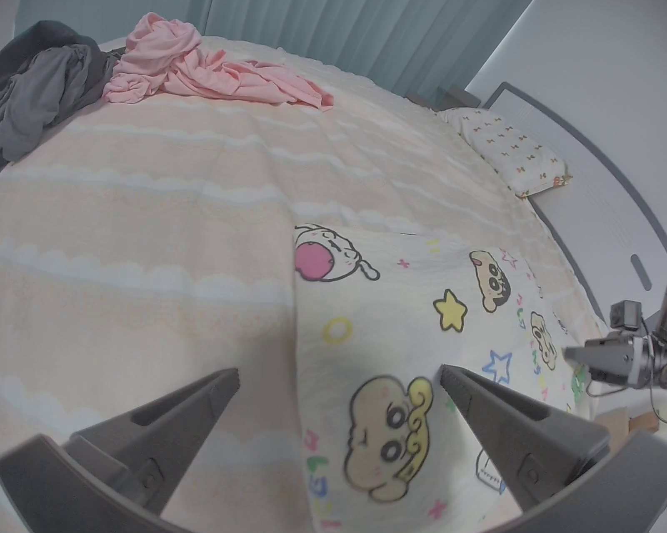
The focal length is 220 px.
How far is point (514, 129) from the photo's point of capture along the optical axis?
78.1 cm

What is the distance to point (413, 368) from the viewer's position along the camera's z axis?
0.259 ft

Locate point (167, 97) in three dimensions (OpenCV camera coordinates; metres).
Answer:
(-0.218, -0.219, 0.191)

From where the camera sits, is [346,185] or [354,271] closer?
[354,271]

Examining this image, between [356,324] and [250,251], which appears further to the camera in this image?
[250,251]

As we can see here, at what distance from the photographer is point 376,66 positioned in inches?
39.07

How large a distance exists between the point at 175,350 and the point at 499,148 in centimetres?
116.1

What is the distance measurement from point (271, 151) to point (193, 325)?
0.170 metres

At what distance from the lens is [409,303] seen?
93 millimetres

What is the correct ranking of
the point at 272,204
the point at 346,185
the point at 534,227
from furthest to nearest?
the point at 534,227 → the point at 346,185 → the point at 272,204

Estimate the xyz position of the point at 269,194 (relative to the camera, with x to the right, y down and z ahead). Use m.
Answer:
(-0.049, -0.055, 0.156)

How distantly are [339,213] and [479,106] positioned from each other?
62.72 inches

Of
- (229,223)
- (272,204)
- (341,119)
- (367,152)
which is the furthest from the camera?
(341,119)

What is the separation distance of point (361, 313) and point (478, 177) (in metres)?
0.611

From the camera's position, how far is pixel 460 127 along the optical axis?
844 millimetres

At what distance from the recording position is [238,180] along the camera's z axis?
15.4 centimetres

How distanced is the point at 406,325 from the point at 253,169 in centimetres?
16.6

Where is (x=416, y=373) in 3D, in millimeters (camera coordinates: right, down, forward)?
(33, 43, 79)

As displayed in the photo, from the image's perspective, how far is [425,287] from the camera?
10.1 cm

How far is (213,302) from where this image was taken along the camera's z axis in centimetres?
10.2

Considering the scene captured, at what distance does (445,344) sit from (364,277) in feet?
0.158

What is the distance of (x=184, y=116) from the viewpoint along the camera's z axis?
180 millimetres

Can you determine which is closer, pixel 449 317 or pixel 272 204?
pixel 449 317
